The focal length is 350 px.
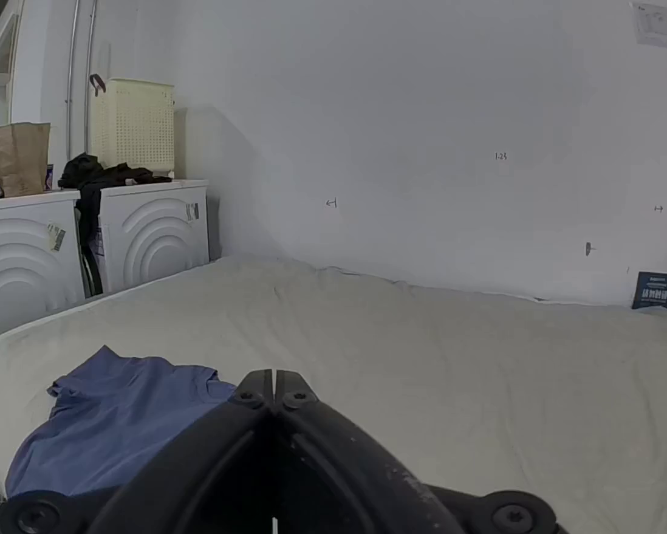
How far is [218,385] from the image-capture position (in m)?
0.580

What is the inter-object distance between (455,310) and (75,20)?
247.5 cm

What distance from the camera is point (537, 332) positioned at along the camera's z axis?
802 millimetres

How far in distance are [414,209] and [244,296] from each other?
2.199 ft

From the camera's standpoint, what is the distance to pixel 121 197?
42.54 inches

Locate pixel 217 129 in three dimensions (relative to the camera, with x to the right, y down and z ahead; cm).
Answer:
(-56.9, -68.2, 154.4)

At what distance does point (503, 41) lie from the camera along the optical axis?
0.926 metres

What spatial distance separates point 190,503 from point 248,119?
5.296 feet

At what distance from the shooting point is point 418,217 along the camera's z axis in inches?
48.39

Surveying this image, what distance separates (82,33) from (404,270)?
2.255 meters

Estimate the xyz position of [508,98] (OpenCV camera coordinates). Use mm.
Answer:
(609, -539, 982)

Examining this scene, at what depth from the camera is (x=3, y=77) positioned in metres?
2.530

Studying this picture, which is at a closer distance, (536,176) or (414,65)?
(536,176)

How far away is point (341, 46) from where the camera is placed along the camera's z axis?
3.854 ft

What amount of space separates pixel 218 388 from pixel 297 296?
49.3 centimetres

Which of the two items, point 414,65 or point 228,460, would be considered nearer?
point 228,460

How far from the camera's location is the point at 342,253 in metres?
1.397

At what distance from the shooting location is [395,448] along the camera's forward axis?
46.4 centimetres

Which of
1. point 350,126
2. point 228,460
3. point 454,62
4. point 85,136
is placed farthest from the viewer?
point 85,136

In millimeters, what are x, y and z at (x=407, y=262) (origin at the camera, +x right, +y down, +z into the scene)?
(280, -12, 1284)

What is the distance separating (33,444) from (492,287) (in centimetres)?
131.4

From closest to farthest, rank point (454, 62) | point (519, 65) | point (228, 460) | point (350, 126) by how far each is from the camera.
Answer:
1. point (228, 460)
2. point (519, 65)
3. point (454, 62)
4. point (350, 126)
